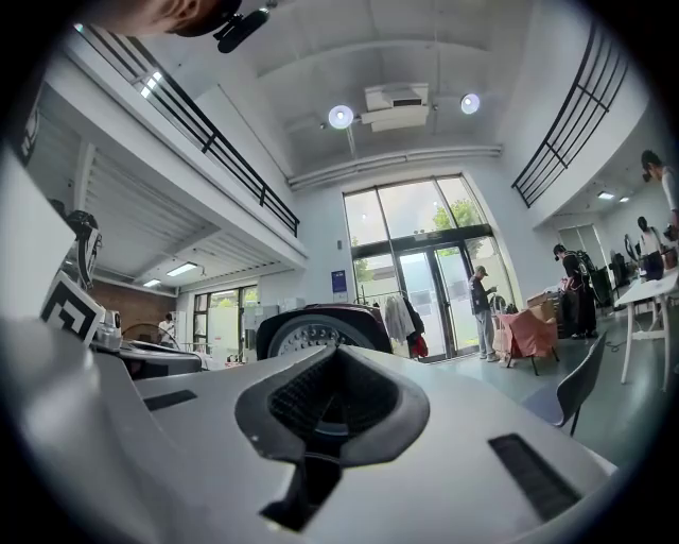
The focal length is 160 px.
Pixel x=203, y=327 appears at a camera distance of four hundred twenty-three centimetres.
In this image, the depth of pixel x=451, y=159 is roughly three hundred thirty-seven centimetres.
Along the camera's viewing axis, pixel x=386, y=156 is three hundred forty-two centimetres out.
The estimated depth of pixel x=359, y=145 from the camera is three hundred ninety-two centimetres.
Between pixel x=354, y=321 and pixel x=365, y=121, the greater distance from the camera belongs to pixel x=365, y=121.
